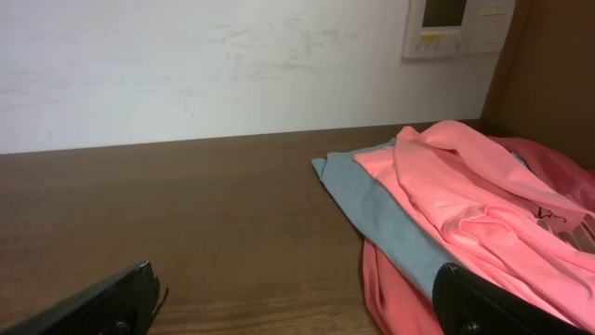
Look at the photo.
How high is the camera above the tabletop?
25 centimetres

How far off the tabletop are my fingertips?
17 centimetres

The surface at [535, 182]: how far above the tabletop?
6 centimetres

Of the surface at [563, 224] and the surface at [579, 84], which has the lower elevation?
the surface at [563, 224]

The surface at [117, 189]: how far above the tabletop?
0 centimetres

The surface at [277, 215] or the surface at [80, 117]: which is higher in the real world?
the surface at [80, 117]

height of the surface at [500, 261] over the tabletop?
4 centimetres

